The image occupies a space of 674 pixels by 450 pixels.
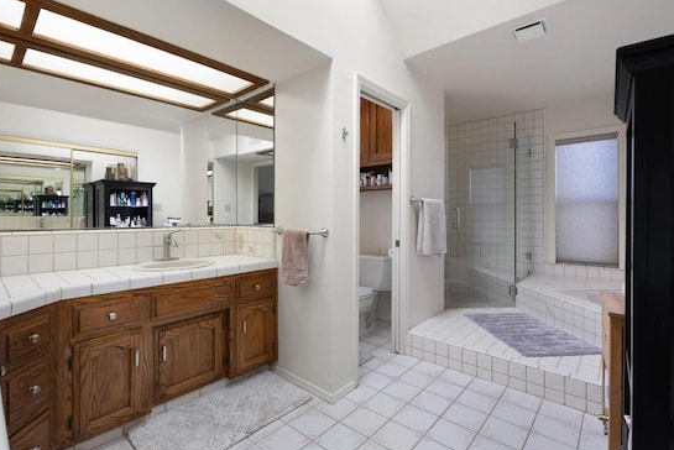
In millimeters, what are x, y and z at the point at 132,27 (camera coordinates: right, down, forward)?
(-1009, -976, 1608)

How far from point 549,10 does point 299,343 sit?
254cm

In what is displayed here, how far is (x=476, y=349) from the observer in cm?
237

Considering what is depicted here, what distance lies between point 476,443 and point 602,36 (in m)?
2.59

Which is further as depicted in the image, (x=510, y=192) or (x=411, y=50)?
(x=510, y=192)

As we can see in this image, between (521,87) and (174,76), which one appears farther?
(521,87)

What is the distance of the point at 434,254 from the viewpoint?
2.76 m

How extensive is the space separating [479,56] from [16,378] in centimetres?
312

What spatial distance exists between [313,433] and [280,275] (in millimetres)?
951

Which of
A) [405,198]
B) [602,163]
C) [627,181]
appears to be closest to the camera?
[627,181]

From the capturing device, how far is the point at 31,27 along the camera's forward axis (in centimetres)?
157

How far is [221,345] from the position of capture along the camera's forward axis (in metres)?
2.10

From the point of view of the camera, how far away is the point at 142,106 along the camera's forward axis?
2219mm

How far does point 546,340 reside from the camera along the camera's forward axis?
2.51m

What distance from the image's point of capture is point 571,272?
3.47 m

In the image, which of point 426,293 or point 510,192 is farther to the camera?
point 510,192

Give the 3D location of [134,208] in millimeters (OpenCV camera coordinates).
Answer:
(-1328, -112, 2167)

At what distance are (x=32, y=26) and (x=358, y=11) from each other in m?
1.74

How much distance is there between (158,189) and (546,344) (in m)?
2.97

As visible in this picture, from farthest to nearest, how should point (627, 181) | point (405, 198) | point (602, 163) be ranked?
point (602, 163) > point (405, 198) > point (627, 181)

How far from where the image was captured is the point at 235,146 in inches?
105

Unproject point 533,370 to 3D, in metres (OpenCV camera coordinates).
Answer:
(1.23, 0.91, 2.11)

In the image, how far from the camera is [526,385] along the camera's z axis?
2.13m
